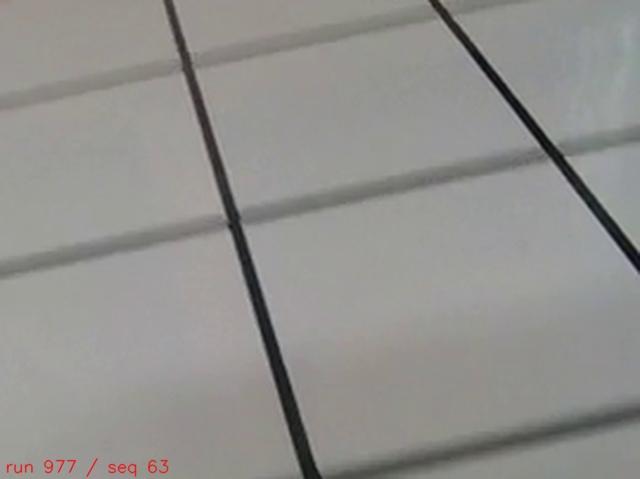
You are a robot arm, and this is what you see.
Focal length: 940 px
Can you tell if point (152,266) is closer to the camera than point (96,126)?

Yes.

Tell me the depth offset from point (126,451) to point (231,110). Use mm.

Point (231,110) is 114 mm farther back.

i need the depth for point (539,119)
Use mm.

Roughly 313 mm.

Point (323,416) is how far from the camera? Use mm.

Estimated at 223 mm.

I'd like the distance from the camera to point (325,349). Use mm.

240 mm or so.

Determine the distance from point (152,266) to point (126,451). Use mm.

Approximately 67 mm.

